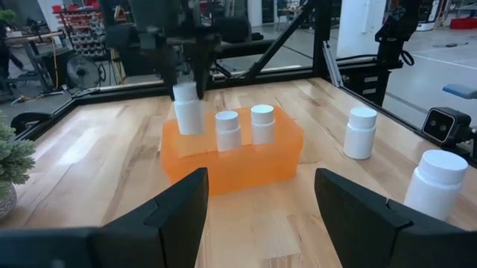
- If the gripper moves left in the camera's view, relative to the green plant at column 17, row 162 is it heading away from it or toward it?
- Toward it.
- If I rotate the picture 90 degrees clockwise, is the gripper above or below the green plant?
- Below.
